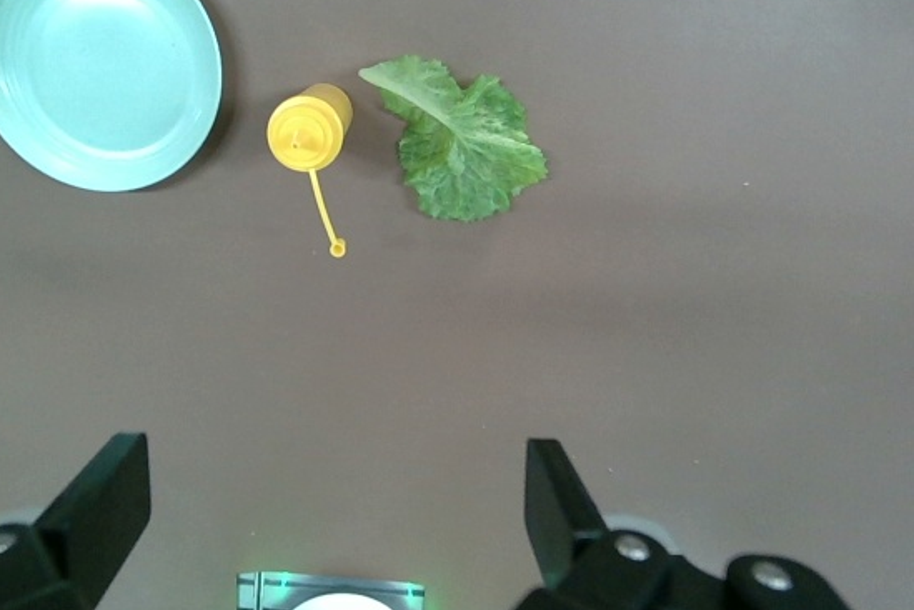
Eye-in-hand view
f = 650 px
Left or right: where is the lettuce leaf located at <468, 155> relative to the jaws? right
My fingers need to get to the yellow bottle located at <308, 124>. Left or right, up or down, forward or back, by how much each? [mm] left by 33 / up by 89 / forward by 239
In camera terms, does the TCP go up or down to point at the lettuce leaf located at <468, 155>? up
How far away does the lettuce leaf located at <468, 155> sit from the point where this was shot? [mm] Just the number. 530
